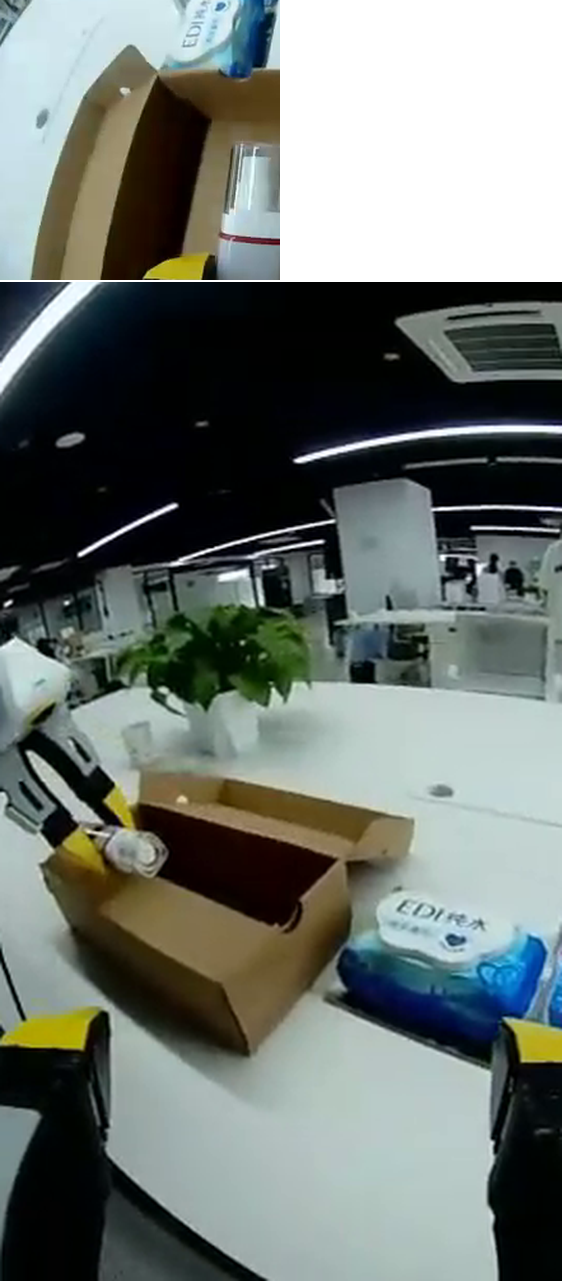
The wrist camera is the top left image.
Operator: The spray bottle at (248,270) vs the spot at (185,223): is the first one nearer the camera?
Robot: Yes
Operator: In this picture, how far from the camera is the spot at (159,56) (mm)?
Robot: 387 mm
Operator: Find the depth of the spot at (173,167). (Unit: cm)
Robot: 26.5 cm
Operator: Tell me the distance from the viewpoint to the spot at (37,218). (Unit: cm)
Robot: 40.1 cm
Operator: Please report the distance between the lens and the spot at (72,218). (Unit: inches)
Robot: 13.3 in
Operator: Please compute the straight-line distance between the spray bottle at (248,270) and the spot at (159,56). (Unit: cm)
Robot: 34.5 cm
